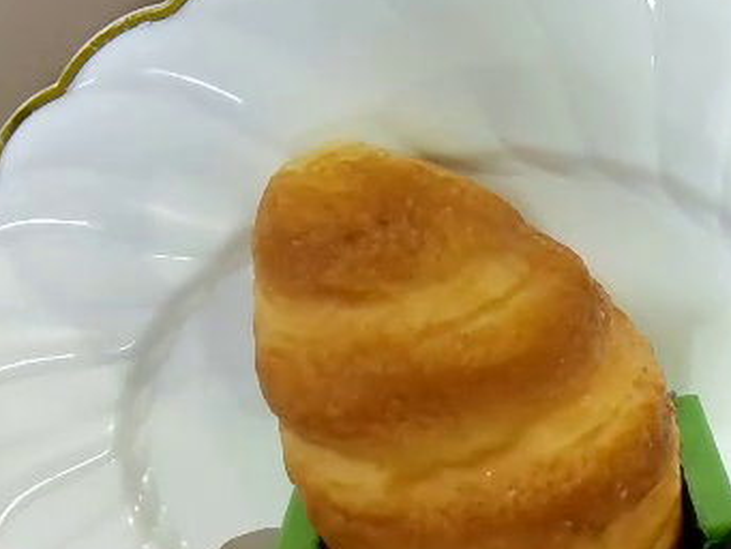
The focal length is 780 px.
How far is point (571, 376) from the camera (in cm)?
10.0
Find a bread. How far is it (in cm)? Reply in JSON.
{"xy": [466, 453], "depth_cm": 9.6}
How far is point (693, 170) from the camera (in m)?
0.12
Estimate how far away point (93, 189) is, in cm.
10.9
